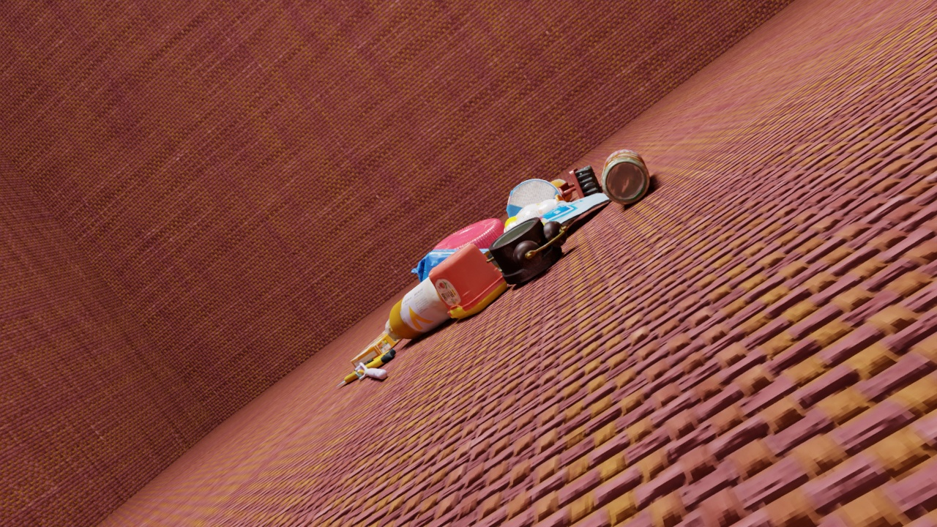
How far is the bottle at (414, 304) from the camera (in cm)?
102.2
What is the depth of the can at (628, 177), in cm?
87.1
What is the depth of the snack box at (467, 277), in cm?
90.4
